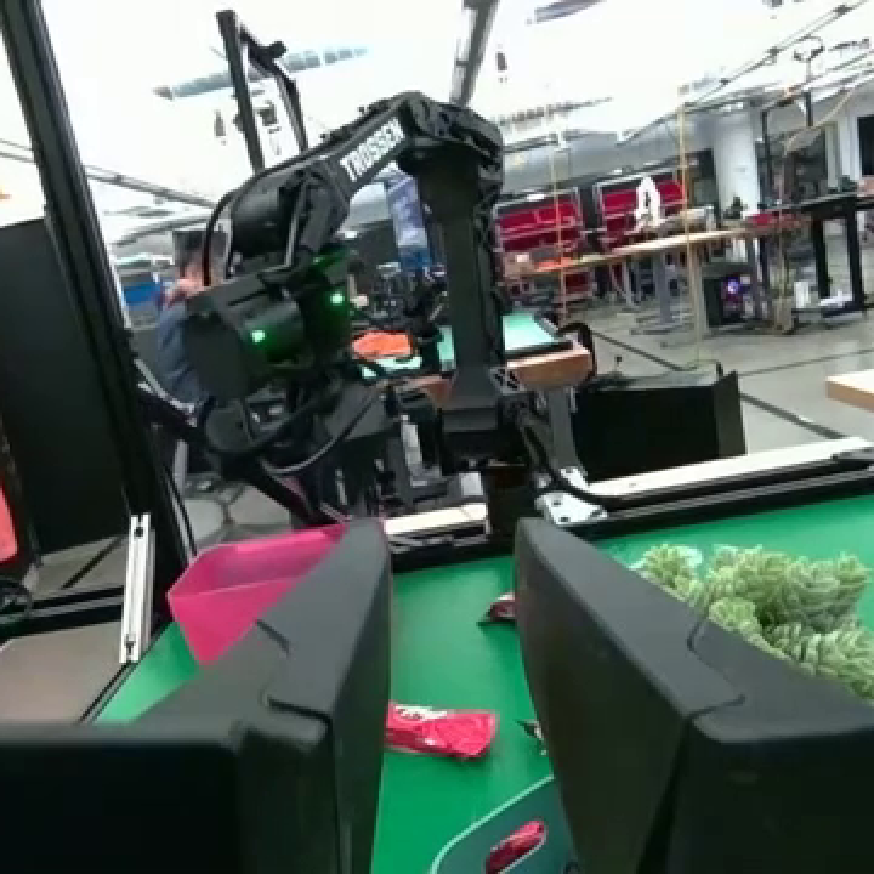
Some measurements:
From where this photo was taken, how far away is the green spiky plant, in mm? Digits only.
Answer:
309
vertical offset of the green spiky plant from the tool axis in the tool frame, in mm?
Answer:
down: 113
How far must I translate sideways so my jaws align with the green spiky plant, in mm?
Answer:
right: 146
